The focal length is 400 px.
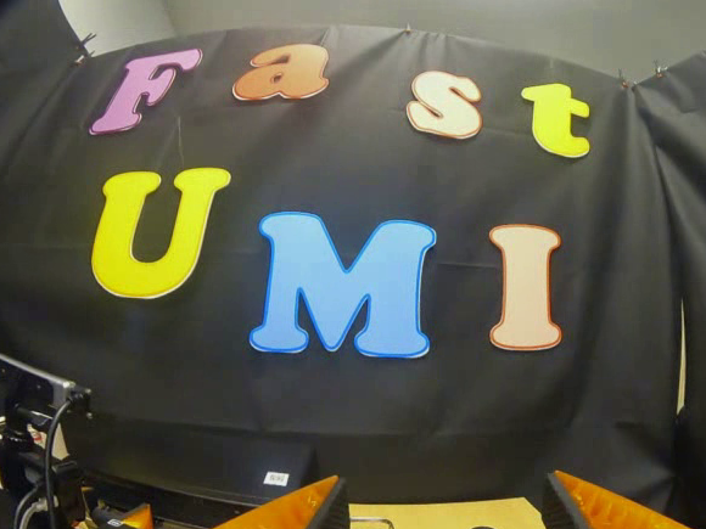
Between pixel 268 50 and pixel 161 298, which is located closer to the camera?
pixel 161 298

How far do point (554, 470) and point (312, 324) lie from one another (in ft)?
2.003

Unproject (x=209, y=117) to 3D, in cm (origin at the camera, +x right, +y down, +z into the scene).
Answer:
(-35.4, -40.0, 82.7)

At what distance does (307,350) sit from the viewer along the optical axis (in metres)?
0.705

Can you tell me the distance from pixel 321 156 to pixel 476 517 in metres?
0.865

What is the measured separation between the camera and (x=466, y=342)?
2.320ft

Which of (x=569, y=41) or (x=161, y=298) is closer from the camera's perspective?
(x=161, y=298)

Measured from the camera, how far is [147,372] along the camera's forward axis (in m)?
0.697

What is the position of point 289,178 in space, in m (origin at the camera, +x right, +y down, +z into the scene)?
(-0.137, -0.203, 0.785)

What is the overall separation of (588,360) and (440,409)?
1.144 feet

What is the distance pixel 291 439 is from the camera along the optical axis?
2.174ft

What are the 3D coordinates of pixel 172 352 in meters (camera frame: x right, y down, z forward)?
(-0.371, 0.179, 0.707)

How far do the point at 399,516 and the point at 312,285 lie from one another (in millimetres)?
520

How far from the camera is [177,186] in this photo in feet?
2.564

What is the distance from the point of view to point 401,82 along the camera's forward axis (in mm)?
862

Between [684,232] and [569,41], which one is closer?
[684,232]

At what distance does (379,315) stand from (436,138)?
461mm

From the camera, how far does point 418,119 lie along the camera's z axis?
2.713ft

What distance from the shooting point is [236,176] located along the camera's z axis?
0.786 m

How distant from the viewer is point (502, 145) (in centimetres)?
82.2

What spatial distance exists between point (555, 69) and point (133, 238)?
1205 millimetres
